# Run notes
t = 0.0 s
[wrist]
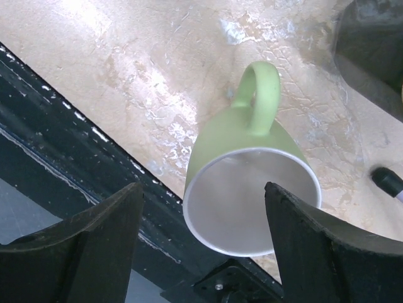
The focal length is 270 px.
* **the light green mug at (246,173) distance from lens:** 247 mm
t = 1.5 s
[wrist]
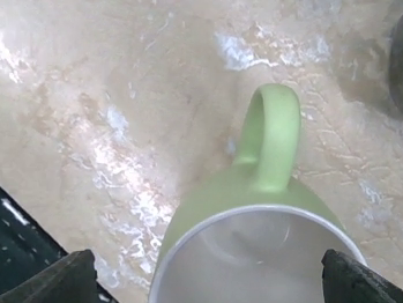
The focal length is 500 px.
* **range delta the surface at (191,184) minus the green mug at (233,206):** 102 mm
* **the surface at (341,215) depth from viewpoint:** 272 mm
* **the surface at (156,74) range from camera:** 257 mm
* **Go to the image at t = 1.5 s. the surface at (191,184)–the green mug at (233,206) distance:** 103 mm
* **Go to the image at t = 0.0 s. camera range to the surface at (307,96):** 230 mm
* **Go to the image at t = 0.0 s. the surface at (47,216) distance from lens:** 291 mm
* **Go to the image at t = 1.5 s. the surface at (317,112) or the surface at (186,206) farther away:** the surface at (317,112)
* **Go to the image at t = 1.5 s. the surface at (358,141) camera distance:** 263 mm
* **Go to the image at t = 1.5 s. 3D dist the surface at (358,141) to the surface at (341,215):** 42 mm
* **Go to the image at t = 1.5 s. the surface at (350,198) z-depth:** 269 mm
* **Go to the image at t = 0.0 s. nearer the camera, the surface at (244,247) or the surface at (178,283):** the surface at (244,247)
